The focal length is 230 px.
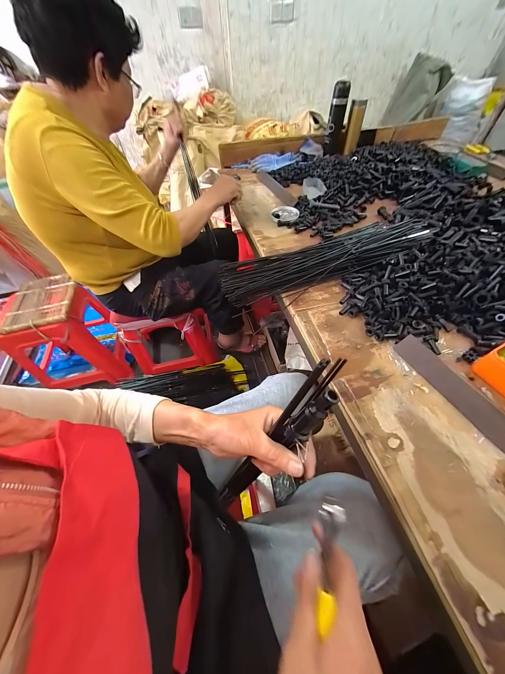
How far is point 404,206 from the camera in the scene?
2.278ft

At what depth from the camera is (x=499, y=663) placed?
21.1 centimetres

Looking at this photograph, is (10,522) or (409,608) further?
(409,608)

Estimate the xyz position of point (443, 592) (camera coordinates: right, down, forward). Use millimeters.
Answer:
(202, 271, 241)

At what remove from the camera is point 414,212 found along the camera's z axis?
669mm

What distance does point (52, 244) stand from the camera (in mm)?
618

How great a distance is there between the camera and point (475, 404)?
0.35 metres

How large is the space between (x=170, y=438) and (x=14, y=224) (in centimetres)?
168.7

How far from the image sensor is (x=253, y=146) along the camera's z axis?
0.95m

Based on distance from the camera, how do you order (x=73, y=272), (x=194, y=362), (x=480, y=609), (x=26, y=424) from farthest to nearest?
(x=194, y=362)
(x=73, y=272)
(x=480, y=609)
(x=26, y=424)

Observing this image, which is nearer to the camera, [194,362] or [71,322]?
[71,322]

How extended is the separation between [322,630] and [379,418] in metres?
0.25

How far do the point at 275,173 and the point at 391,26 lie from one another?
201.3 centimetres

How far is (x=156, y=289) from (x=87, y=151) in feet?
1.18

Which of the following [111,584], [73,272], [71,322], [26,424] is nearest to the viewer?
[111,584]

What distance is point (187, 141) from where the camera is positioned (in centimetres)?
158.1

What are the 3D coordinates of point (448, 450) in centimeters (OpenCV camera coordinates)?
(27.6, 16.0, 32.0)

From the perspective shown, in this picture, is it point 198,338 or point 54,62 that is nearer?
point 54,62

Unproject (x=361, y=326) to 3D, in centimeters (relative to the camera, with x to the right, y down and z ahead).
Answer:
(21.7, -2.0, 45.3)

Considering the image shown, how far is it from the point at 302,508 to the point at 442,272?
0.53m

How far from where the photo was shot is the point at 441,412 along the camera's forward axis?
351 millimetres

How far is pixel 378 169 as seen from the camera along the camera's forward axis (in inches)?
31.42

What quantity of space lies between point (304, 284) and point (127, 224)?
44.3 cm
